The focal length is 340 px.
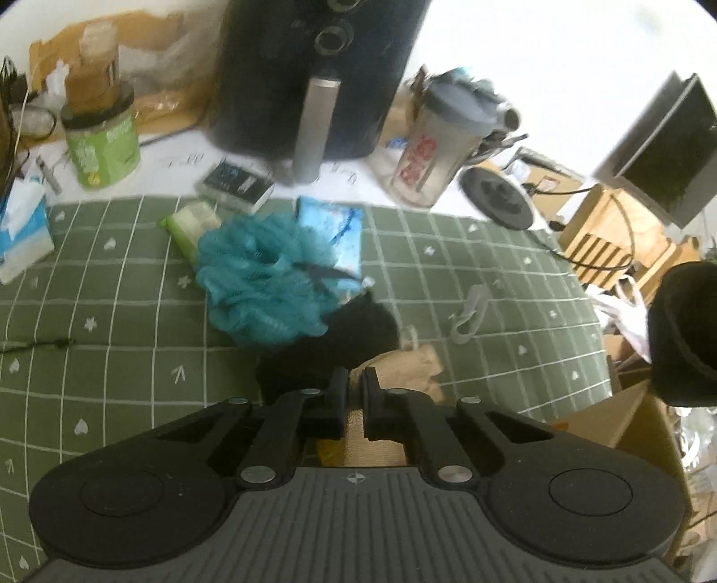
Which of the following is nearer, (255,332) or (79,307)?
(255,332)

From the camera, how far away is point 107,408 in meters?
0.213

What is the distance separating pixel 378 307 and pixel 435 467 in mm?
217

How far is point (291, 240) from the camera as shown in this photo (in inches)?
8.86

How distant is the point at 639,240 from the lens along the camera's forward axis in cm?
56.8

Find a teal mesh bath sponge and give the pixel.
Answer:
[265,283]

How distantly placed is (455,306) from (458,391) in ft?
0.344

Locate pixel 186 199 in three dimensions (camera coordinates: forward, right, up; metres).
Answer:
(0.346, -0.200, 0.117)

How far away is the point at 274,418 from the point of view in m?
0.084

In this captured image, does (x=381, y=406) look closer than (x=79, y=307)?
Yes

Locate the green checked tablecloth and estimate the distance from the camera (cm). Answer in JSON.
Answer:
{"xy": [112, 314], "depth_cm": 25.4}

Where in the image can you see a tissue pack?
(23, 229)

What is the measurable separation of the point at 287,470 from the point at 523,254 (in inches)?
20.37

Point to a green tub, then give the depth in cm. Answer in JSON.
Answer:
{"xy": [103, 144], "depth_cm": 26.3}

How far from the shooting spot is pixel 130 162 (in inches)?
12.64

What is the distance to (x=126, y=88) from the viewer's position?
0.845 ft

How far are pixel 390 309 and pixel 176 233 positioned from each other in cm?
23.9

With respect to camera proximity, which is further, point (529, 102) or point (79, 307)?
point (529, 102)

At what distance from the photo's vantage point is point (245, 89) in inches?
12.56

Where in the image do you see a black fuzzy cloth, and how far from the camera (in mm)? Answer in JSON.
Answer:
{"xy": [332, 337], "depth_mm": 239}

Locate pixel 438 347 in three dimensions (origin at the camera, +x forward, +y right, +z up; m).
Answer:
(0.342, 0.088, -0.051)

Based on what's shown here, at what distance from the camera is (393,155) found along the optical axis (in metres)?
0.507
